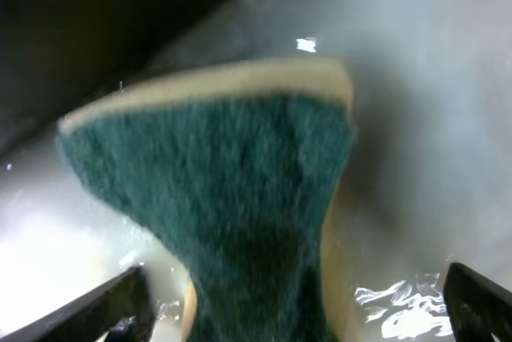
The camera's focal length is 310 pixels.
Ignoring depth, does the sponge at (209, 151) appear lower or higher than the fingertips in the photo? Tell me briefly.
In the photo, the sponge at (209, 151) appears higher than the fingertips.
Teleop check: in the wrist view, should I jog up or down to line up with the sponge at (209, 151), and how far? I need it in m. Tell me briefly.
0.046 m up relative to the gripper axis.
